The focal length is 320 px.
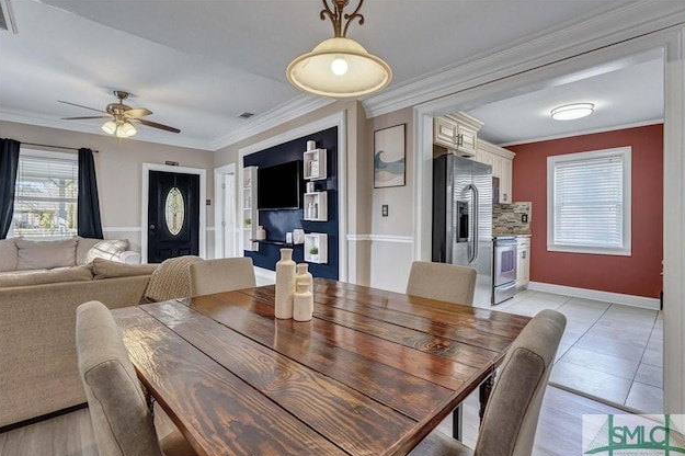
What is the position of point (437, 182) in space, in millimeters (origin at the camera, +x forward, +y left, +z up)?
(3319, -999, 477)

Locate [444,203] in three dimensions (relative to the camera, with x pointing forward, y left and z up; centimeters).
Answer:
(327, -105, 25)

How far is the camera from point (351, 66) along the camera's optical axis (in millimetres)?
1471

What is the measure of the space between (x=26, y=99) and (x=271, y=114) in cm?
288

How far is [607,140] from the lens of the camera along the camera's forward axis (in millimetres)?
4632

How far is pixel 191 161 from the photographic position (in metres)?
5.89

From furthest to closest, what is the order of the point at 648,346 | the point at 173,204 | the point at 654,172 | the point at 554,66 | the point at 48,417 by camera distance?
the point at 173,204 → the point at 654,172 → the point at 648,346 → the point at 554,66 → the point at 48,417

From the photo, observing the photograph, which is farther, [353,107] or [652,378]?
[353,107]

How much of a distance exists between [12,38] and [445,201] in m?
3.93

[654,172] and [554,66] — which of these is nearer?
[554,66]

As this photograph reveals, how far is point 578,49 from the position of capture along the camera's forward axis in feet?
7.07

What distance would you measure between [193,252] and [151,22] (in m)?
4.53

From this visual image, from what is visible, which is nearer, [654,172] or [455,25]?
[455,25]

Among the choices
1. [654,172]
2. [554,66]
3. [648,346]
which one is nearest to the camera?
[554,66]

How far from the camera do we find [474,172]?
3629 mm

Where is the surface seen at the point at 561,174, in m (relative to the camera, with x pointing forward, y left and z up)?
(5.08, -3.52, 0.85)

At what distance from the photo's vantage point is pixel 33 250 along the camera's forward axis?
4088 millimetres

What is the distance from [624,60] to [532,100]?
5.44 feet

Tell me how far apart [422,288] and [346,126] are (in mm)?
2184

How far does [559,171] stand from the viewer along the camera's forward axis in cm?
510

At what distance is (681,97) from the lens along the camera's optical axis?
1800mm

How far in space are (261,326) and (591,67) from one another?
2.63 metres

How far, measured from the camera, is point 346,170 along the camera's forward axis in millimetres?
3418
